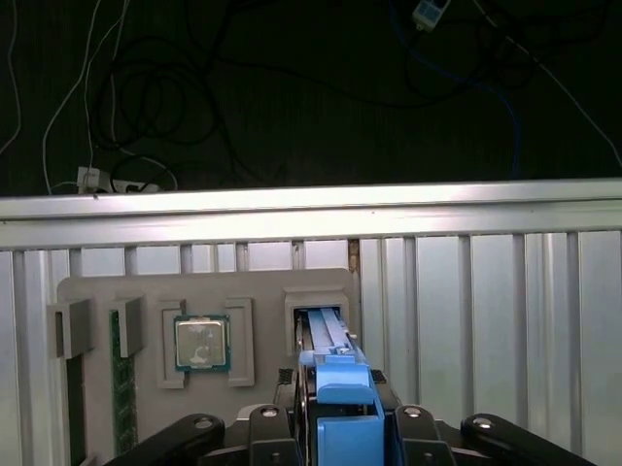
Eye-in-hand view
Input: Which piece, left or right, would the disk land in if the picture were sliced top to bottom at a point between the disk and the processor chip @ <201, 342>?
Output: right
Input: If you flipped this picture across its vertical axis, on which side of the processor chip @ <201, 342> would the disk be: left or right?
Output: left
